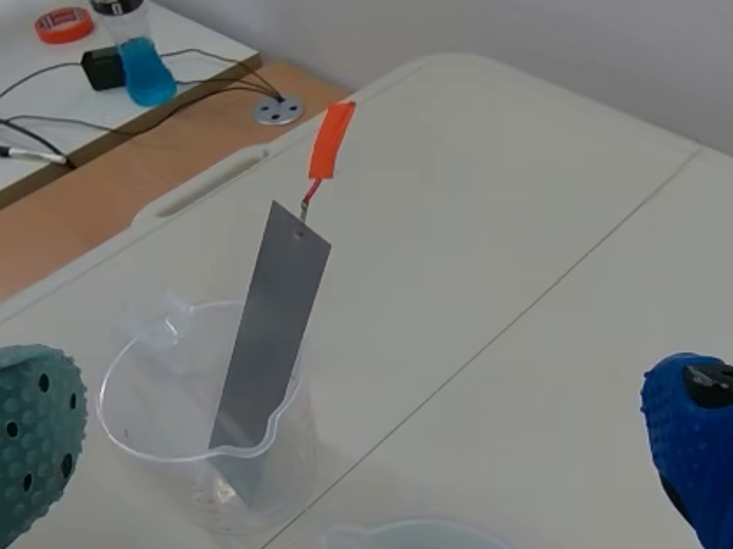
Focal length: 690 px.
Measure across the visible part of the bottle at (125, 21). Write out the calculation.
Physical size ≈ 5.8 cm
Opposite edges: (106, 29), (145, 13)
Size in the image = √((145 - 106)² + (29 - 13)²) = 42 px
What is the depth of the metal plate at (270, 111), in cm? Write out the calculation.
Physical size ≈ 7.4 cm
Opposite edges: (253, 113), (303, 108)
Size in the image = √((303 - 253)² + (113 - 108)²) = 50 px
Depth = focal length × physical size / size in the image = 690 × 7.4 / 50 = 102.1 cm
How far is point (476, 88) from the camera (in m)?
0.60
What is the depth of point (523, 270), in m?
0.46
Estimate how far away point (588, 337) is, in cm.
42.2
